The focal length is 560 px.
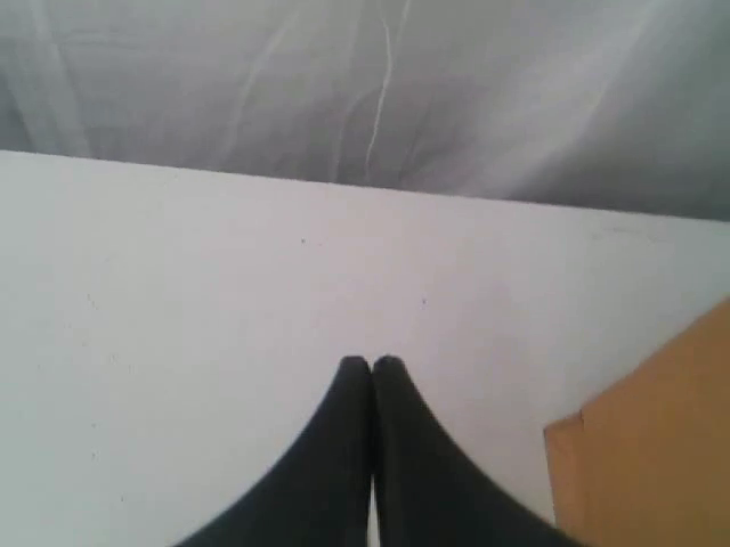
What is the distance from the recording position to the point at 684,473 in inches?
11.82

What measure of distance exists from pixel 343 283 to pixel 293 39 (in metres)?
0.227

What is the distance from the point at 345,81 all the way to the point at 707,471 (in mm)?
426

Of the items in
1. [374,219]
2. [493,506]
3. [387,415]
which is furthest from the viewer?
[374,219]

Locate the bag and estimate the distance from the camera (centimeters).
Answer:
(650, 446), 32.8 centimeters

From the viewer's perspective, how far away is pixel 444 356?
0.500 m

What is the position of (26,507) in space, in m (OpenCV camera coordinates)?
(-0.224, 0.173, 0.376)

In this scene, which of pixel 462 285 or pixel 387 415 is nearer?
pixel 387 415

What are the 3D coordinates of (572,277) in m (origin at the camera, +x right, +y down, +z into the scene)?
(0.215, 0.030, 0.582)

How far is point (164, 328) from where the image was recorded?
0.465 meters

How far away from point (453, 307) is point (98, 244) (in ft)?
1.069

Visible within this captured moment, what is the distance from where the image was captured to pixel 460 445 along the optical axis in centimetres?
45.5

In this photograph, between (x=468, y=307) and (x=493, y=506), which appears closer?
(x=493, y=506)

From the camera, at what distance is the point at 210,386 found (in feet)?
1.461

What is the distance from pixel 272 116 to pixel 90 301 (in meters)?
0.251

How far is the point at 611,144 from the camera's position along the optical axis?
2.007ft

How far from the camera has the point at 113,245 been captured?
0.500m

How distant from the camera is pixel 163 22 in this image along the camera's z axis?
0.500 meters
